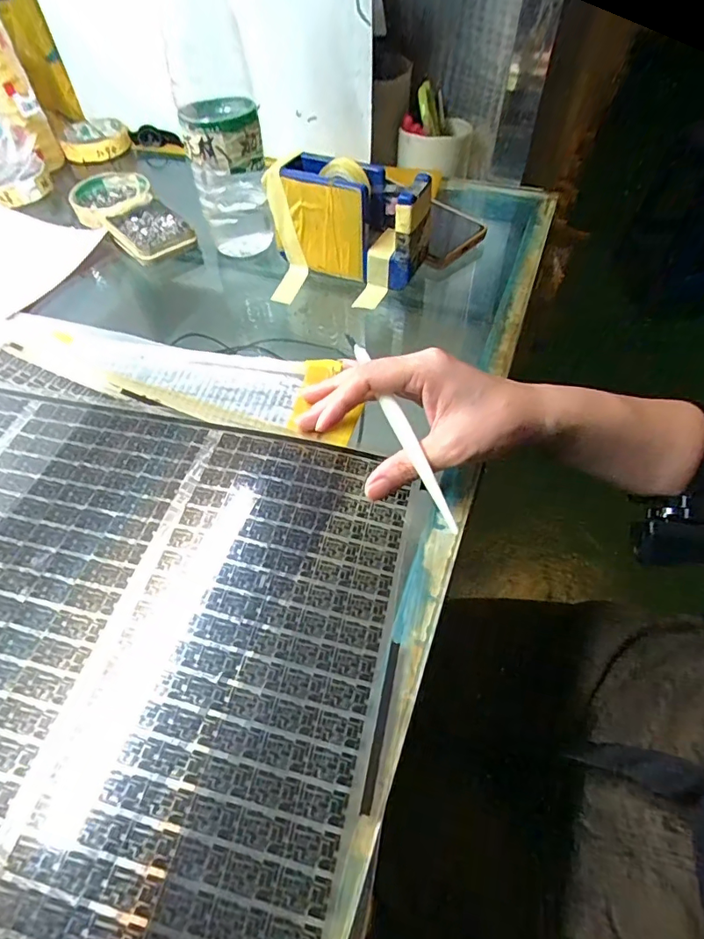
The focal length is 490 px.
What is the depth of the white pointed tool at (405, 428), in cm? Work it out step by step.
Opposite edges: (356, 344), (456, 532)
Actual span across the view: about 12.7 cm
Apparent span = sqrt((456 - 356)^2 + (532 - 344)^2) = 213 px
Distance from the camera = focal length * actual span / apparent span = 490 * 12.7 / 213 = 29.2 cm
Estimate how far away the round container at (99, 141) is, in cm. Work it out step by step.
Opposite edges: (59, 145), (130, 138)
Actual span across the view: about 9.4 cm
Apparent span = sqrt((130 - 59)^2 + (145 - 138)^2) = 71 px
Distance from the camera = focal length * actual span / apparent span = 490 * 9.4 / 71 = 64.9 cm
